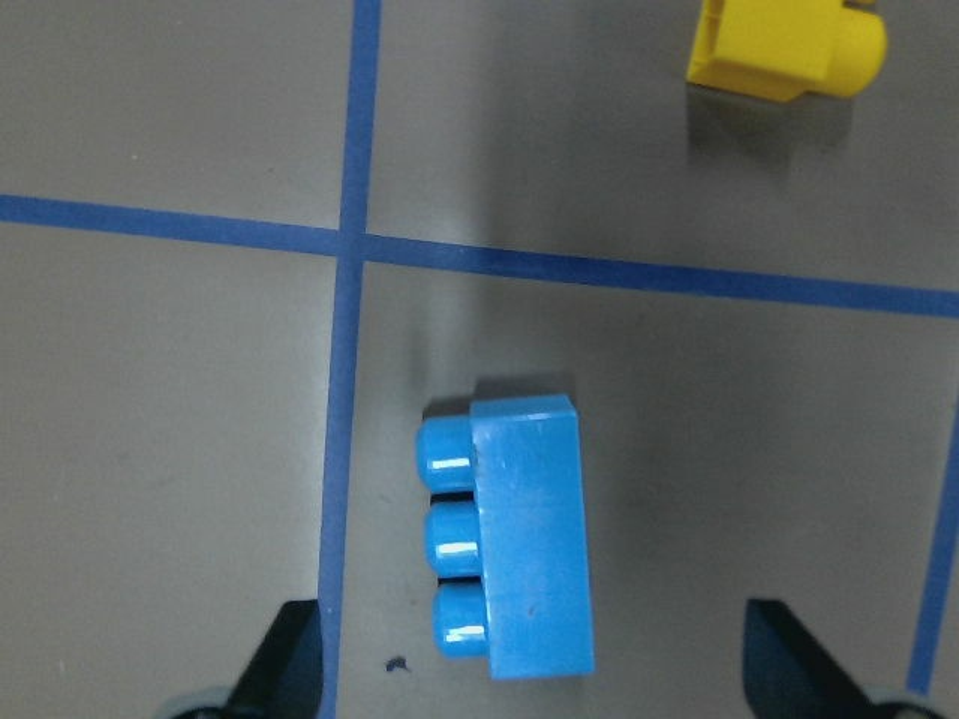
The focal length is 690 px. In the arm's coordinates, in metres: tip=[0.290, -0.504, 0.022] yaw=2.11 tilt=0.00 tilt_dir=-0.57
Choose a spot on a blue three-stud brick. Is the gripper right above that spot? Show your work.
Blue three-stud brick: at (517, 610)
Where the gripper would land: (523, 522)
Offset right in the picture ≈ -0.001 m
Offset up in the picture ≈ -0.029 m
Picture right, in the arm's axes = (cos(yaw), sin(yaw)) = (cos(2.11), sin(2.11)) = (-0.513, 0.858)
Picture up, in the arm's axes = (-sin(yaw), cos(yaw)) = (-0.858, -0.513)
Move = offset right × picture right + offset up × picture up = -0.001 × (-0.513, 0.858) + (-0.029) × (-0.858, -0.513) = (0.025, 0.014) m
Target = tip + move = (0.290, -0.504) + (0.025, 0.014) = (0.315, -0.490) m
Length of the move = √(0.025² + 0.014²) = 0.029 m
Lined up (within 0.02 m)? 0.029 ≥ 0.02, so no
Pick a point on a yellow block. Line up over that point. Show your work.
Yellow block: at (776, 51)
Where the gripper would land: (523, 522)
Offset right in the picture ≈ 0.075 m
Offset up in the picture ≈ 0.141 m
Picture right, in the arm's axes = (cos(yaw), sin(yaw)) = (cos(2.11), sin(2.11)) = (-0.513, 0.858)
Picture up, in the arm's axes = (-sin(yaw), cos(yaw)) = (-0.858, -0.513)
Move = offset right × picture right + offset up × picture up = 0.075 × (-0.513, 0.858) + 0.141 × (-0.858, -0.513) = (-0.159, -0.008) m
Target = tip + move = (0.290, -0.504) + (-0.159, -0.008) = (0.131, -0.512) m
Length of the move = √((-0.159)² + (-0.008)²) = 0.159 m
Lined up to begin with (within 0.02 m)? 0.159 ≥ 0.02, so no
